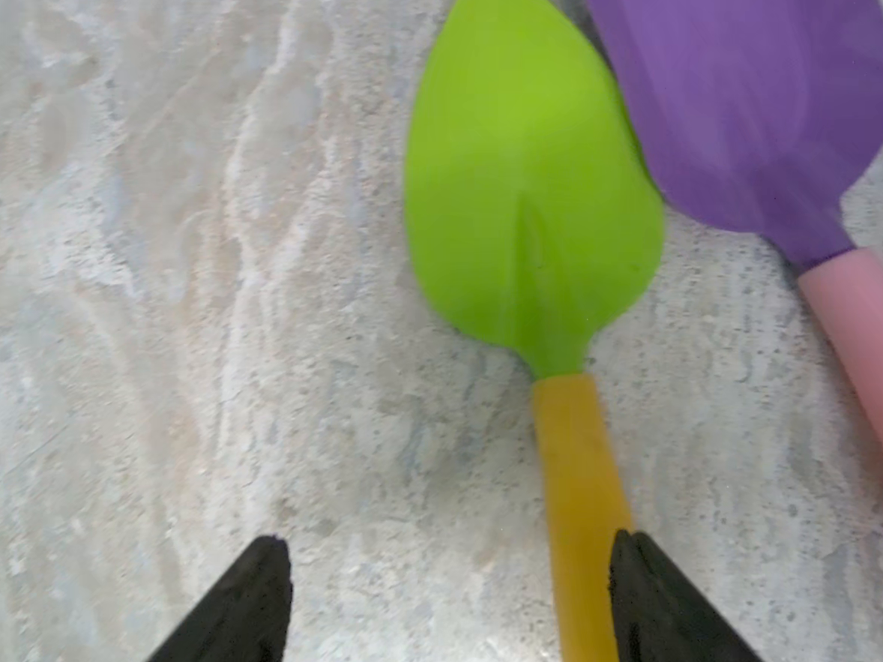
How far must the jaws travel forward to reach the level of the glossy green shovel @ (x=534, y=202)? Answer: Roughly 7.3 cm.
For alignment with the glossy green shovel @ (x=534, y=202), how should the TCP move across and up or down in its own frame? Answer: 2.7 cm to the right, 4.2 cm up.
